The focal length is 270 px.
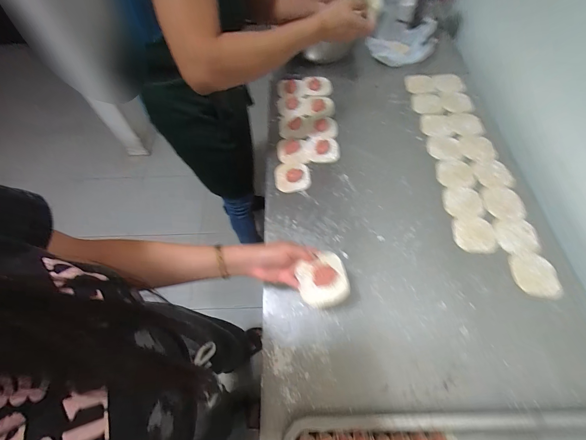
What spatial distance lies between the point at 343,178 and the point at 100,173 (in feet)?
5.770

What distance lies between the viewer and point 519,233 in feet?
1.858

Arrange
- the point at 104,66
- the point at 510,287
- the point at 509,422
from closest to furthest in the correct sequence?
the point at 509,422, the point at 510,287, the point at 104,66

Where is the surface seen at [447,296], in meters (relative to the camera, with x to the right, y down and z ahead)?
(0.290, 0.143, 0.516)

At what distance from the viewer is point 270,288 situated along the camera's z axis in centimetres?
53.2

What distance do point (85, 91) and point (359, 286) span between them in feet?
5.240

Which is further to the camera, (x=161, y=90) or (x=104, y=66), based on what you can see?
(x=104, y=66)

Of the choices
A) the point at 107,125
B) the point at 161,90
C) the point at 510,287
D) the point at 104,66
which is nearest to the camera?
the point at 510,287

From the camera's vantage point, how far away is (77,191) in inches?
70.53

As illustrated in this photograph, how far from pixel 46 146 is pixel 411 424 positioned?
2211 millimetres

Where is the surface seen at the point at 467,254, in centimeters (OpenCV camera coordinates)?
(35.3, 7.0, 55.6)

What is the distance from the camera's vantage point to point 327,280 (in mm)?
434

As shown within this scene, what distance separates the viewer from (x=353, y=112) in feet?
2.457

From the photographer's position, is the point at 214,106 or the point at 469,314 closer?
the point at 469,314

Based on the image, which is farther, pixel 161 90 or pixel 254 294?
pixel 254 294

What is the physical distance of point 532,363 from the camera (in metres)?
0.465

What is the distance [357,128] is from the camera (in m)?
0.719

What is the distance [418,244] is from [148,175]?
1698 mm

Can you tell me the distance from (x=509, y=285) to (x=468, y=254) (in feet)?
0.274

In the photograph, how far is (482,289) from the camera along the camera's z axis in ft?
1.697

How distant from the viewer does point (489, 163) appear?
2.146 ft

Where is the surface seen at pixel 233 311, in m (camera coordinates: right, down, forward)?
(-0.277, 0.427, 1.279)

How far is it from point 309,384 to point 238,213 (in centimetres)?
73.1
